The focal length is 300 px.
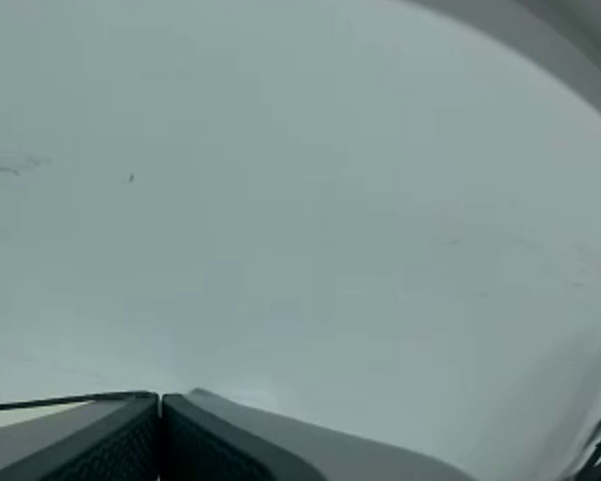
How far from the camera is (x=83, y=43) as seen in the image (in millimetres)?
236

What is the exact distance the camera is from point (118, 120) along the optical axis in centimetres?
26.8

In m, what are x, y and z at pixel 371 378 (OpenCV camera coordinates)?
(0.101, 0.178, 0.406)

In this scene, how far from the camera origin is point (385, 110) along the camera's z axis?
13.98 inches

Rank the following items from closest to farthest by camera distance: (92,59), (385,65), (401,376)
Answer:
1. (92,59)
2. (385,65)
3. (401,376)

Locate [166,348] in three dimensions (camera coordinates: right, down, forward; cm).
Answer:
(-14.9, 13.1, 32.4)

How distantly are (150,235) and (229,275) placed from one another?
10.0 cm

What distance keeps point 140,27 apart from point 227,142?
161 millimetres

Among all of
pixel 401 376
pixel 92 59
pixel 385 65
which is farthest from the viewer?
pixel 401 376

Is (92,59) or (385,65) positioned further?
(385,65)

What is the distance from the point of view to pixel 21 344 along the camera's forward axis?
0.261m

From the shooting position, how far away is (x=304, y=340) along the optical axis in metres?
0.373

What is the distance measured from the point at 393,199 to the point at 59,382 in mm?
464

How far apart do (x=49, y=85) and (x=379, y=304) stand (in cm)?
46.6

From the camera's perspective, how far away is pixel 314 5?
310 mm

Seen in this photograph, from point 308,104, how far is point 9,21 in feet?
1.204

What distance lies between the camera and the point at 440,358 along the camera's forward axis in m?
0.431

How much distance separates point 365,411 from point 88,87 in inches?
20.76

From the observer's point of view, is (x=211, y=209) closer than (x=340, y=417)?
Yes

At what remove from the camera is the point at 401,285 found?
1.303ft

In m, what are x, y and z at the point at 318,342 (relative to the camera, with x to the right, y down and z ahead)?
(0.026, 0.123, 0.378)

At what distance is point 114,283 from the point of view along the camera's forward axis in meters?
0.296

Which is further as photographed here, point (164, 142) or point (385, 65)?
point (385, 65)
